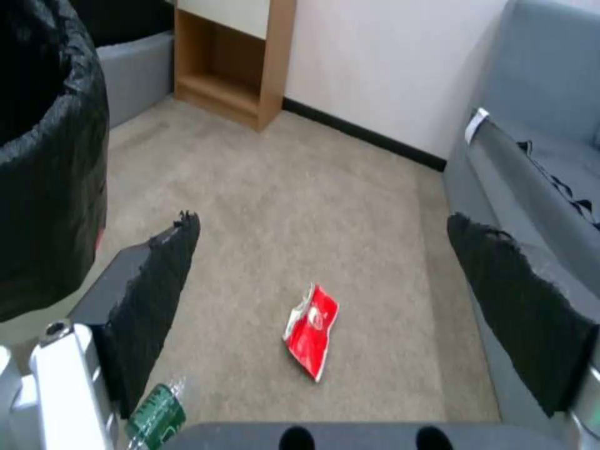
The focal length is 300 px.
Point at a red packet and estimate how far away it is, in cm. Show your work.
Location: (310, 328)
Endpoints: (286, 325), (329, 336)
Size in pixels = sqrt((329 - 286)^2 + (336 - 325)^2) = 44 px
True size ≈ 8.8 cm
Distance from the camera = focal length * true size / size in pixels = 300 * 8.8 / 44 = 60.0 cm
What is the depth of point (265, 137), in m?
1.248
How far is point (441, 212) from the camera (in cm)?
115.4
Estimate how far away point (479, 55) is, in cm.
125.4
